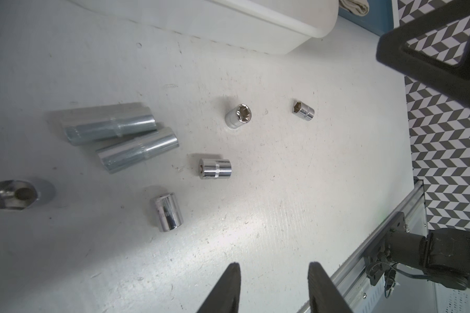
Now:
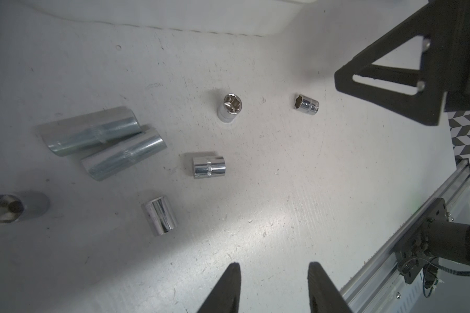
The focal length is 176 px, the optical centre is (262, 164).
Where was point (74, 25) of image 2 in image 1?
[99, 18]
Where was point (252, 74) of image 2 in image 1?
[258, 87]
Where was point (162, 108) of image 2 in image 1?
[175, 108]
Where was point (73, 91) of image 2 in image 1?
[92, 82]
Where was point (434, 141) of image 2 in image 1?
[398, 162]
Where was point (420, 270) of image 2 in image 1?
[383, 274]
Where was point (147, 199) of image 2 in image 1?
[154, 195]
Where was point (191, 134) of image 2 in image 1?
[200, 136]
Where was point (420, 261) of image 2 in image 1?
[383, 266]
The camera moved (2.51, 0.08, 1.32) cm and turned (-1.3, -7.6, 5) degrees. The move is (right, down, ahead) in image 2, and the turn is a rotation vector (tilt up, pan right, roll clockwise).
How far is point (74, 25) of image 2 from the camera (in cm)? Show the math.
In image 1: (99, 18)
Lens distortion: small, but non-square pixels can throw off triangulation
Estimated depth ≈ 12.2 cm
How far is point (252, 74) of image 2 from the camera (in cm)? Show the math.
In image 1: (258, 87)
Lens distortion: small, but non-square pixels can throw off triangulation
Estimated depth ≈ 18.6 cm
